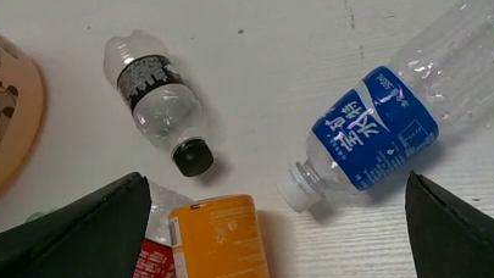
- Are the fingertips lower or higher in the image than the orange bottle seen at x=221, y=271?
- The fingertips are higher in the image.
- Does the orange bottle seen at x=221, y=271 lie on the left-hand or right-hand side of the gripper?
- From what I can see, left.
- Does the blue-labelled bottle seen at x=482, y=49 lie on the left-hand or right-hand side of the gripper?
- From what I can see, right.
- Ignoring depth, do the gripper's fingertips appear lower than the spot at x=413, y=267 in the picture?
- No.
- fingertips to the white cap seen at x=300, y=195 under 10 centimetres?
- no
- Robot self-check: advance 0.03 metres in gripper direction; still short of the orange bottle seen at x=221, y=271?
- yes
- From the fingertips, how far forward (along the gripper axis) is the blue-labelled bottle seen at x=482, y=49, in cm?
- 17.5 centimetres.
